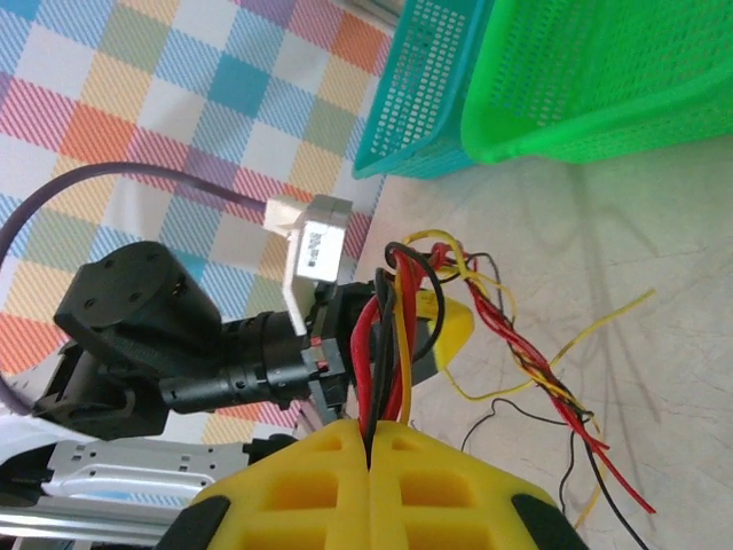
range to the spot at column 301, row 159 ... 0.832m
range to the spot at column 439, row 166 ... 0.561m
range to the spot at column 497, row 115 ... 0.393m
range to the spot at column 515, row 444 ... 0.358m
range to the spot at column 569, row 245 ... 0.372m
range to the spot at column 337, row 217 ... 0.241m
